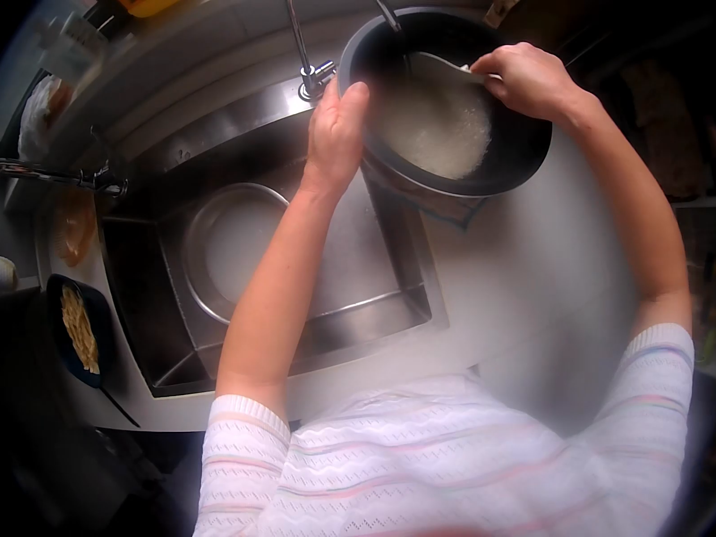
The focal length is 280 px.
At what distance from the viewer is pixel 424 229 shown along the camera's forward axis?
0.38 m

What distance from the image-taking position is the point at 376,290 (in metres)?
0.57

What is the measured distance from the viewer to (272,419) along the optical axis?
0.22 m

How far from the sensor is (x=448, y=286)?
0.39 m

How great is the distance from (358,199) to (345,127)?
350 mm

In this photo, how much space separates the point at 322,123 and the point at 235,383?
25.1 centimetres

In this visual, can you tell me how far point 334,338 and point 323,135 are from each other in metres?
0.47

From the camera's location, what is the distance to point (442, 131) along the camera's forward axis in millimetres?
338

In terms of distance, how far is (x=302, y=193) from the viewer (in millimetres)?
237

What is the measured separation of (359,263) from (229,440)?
0.43 meters

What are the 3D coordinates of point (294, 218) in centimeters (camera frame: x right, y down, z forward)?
(-5.6, -4.4, 23.7)

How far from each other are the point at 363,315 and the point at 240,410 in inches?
15.18

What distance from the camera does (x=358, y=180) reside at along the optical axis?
0.55 m

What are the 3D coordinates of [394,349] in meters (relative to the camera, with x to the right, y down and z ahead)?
(0.054, 0.121, 0.397)

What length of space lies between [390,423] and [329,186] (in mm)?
226

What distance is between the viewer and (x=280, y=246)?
0.24 metres

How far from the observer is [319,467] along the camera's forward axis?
0.19m

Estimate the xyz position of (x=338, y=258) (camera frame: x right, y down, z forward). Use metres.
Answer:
(-0.039, -0.021, 0.569)
